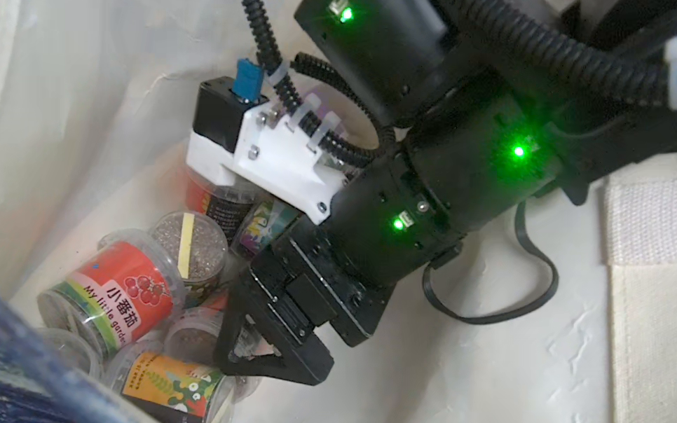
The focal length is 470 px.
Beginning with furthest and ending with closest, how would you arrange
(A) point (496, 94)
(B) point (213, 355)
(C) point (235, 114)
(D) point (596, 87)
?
(B) point (213, 355) → (C) point (235, 114) → (A) point (496, 94) → (D) point (596, 87)

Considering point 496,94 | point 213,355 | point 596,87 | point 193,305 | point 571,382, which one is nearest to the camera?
point 596,87

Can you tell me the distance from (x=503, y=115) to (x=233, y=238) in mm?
214

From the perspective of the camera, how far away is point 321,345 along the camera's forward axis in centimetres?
24.1

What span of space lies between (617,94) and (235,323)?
7.38 inches

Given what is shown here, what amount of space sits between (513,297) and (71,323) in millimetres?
247

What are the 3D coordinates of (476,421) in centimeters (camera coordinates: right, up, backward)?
(6.9, -10.0, -22.9)

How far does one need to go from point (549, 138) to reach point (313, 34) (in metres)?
0.096

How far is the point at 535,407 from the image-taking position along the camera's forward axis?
21.3 centimetres

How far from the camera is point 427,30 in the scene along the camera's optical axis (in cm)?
18.5

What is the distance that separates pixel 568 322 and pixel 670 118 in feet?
0.330

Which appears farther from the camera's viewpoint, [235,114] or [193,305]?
[193,305]

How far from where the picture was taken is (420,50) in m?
0.187

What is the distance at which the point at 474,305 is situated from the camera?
0.857ft

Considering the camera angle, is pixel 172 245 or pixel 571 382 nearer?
pixel 571 382

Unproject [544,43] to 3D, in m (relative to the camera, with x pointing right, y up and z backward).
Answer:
(0.063, 0.047, -0.161)

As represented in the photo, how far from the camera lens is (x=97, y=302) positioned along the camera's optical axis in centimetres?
26.4

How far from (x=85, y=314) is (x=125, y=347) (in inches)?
1.24

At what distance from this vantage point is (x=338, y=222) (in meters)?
0.239

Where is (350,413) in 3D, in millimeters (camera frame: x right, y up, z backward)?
(7, -120, -284)

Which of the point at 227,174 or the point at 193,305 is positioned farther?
the point at 193,305

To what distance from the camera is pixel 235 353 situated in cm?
25.7

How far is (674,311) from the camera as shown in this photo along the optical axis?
0.205 metres
